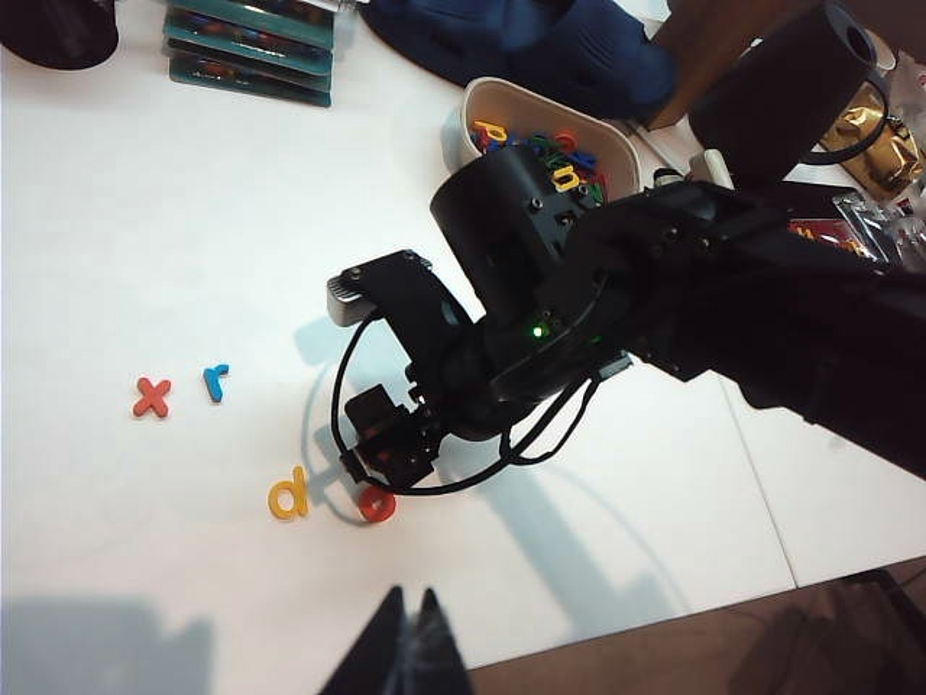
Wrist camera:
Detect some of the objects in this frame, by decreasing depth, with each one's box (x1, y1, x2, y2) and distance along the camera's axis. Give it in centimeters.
gold foil bag: [820, 85, 923, 201]; 89.8 cm
black mug: [689, 0, 888, 188]; 74.9 cm
beige plastic container: [459, 77, 641, 201]; 64.1 cm
teal plastic package: [169, 55, 331, 107]; 53.6 cm
teal plastic package: [163, 7, 333, 75]; 52.5 cm
yellow letter d: [268, 466, 308, 520]; 42.8 cm
red letter x: [133, 376, 171, 418]; 41.4 cm

